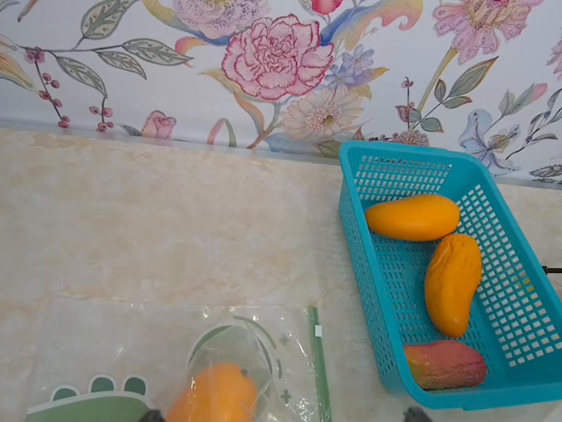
nearer item, pixel (327,108) vs pixel (311,292)	pixel (311,292)
pixel (293,182) to pixel (561,312) depth separation	150 mm
pixel (238,177) range from camera	598 mm
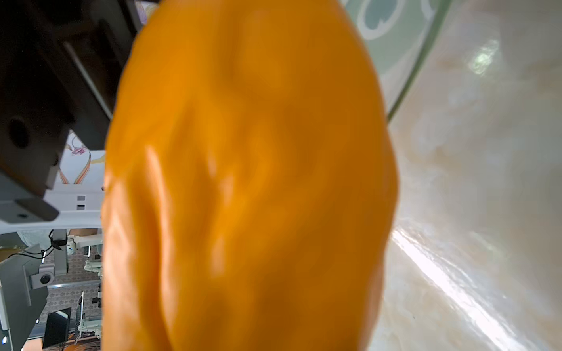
nearer item, pixel (527,1) vs pixel (50,159)	pixel (50,159)
pixel (475,14) range from camera	180 mm
